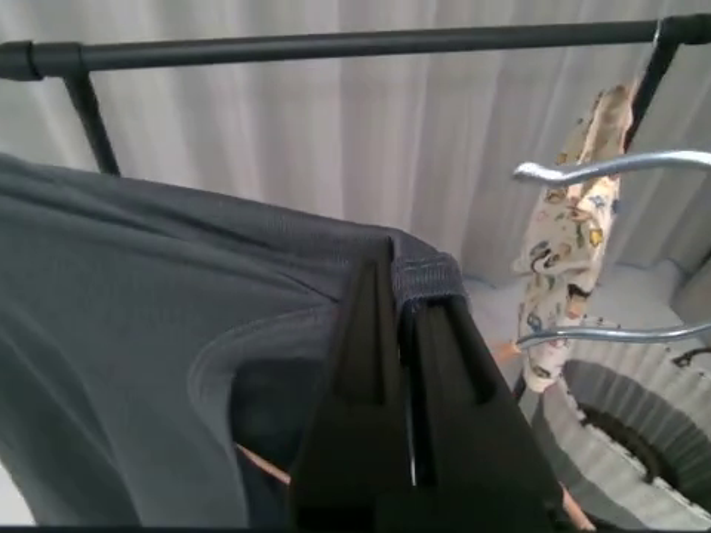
The depth of the surface at (252,122) is 115.5 cm.
In the comparison between the surface at (554,295) and the surface at (505,227), the closer to the camera is the surface at (554,295).
Relative to the camera, the surface at (517,116) sits at a depth of 124.9 cm.
The nearer to the camera, of the surface at (693,286) and the surface at (691,436), is the surface at (691,436).
The z-distance from the camera to the surface at (205,132) is 116.5 cm.
The direct distance between the surface at (691,436) and the surface at (252,122) works out to 124.1 cm.
A string stretched from the surface at (693,286) to the surface at (554,295) would measure 132.0 cm.
The vector from the surface at (505,227) to the surface at (517,116) has a length of 41.1 cm.
